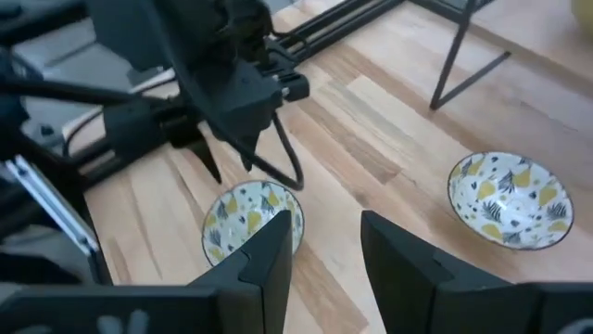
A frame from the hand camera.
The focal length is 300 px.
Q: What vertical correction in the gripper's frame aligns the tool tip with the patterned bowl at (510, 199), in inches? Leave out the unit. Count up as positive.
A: -4
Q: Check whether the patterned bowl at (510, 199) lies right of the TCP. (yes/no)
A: Yes.
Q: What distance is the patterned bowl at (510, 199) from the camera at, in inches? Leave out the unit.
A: 14
